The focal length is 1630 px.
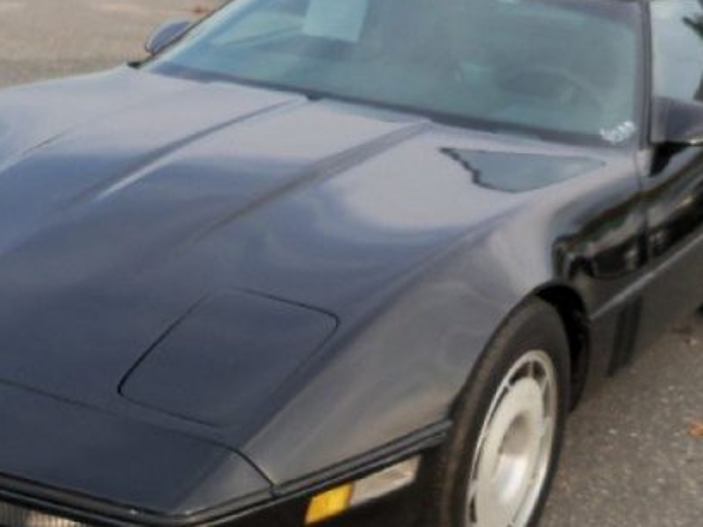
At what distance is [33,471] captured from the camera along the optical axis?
2982mm

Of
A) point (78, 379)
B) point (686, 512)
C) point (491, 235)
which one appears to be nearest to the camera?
point (78, 379)

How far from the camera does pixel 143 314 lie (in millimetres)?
3377

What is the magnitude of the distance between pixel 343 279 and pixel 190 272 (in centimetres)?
33

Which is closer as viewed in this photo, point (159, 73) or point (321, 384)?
point (321, 384)

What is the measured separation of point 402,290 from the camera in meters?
3.49

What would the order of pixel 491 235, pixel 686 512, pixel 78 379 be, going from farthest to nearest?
pixel 686 512
pixel 491 235
pixel 78 379

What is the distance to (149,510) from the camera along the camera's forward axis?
9.64 feet

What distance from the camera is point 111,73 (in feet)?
16.5

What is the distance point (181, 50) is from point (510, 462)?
2038 millimetres

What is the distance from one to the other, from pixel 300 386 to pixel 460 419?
0.41 metres

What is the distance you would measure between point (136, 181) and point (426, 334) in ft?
2.99

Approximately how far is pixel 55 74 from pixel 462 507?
757 centimetres

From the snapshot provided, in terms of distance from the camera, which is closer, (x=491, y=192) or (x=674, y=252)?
(x=491, y=192)

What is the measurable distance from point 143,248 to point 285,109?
3.62ft

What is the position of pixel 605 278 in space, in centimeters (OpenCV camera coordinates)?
(65, 4, 424)

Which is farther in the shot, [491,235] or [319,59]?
[319,59]

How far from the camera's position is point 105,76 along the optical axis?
5.00m

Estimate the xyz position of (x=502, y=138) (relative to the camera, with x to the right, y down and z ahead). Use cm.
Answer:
(42, -34, 453)

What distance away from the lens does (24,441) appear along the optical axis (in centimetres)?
303

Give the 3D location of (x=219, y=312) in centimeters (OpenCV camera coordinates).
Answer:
(-28, 10, 339)

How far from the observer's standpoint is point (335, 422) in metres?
3.18

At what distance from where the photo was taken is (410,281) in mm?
3527
